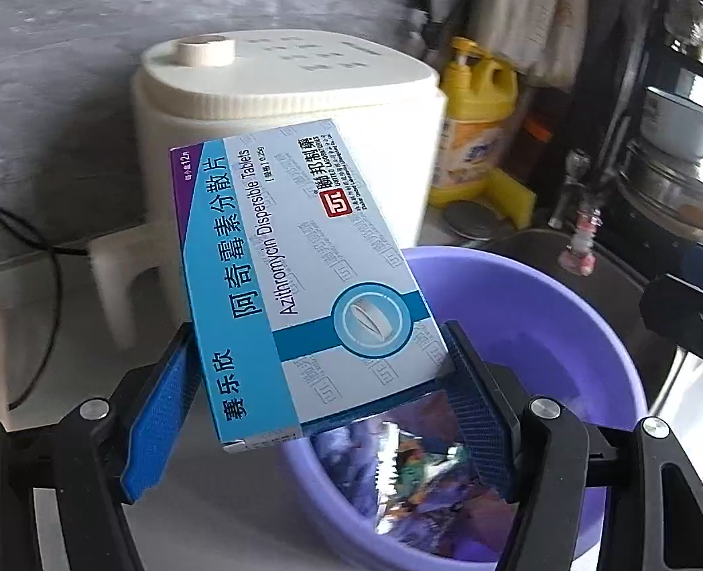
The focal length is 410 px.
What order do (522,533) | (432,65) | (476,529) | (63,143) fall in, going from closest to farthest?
(522,533) < (476,529) < (63,143) < (432,65)

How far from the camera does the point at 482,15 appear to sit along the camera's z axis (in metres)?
0.434

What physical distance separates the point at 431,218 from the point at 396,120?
35.8 cm

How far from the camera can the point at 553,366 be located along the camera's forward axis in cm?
24.9

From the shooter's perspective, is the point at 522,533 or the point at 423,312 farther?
the point at 423,312

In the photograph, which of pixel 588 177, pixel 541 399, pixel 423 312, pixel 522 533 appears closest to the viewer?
pixel 522 533

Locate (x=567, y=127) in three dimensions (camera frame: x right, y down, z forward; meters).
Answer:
(0.368, -0.248, 0.585)

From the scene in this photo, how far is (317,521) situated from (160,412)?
0.300ft

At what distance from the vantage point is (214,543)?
0.805ft

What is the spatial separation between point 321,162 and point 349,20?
0.364m

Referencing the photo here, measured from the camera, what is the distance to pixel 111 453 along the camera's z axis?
6.5cm

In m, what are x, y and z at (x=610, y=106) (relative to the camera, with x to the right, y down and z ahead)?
(0.434, -0.271, 0.532)

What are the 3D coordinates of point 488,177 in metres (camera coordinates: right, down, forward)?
(0.214, -0.159, 0.595)

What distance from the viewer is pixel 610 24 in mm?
469

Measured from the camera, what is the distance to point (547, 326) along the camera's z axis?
0.815 ft

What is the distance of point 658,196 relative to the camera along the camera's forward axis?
1.551 feet

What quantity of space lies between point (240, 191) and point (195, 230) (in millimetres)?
19

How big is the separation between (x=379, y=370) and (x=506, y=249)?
1.754 feet

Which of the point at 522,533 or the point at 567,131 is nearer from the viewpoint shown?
the point at 522,533

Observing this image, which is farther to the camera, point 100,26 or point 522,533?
point 100,26

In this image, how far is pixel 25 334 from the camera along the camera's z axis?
0.331 m

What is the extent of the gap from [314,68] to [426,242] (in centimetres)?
34.2

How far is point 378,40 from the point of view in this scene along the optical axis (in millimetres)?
429
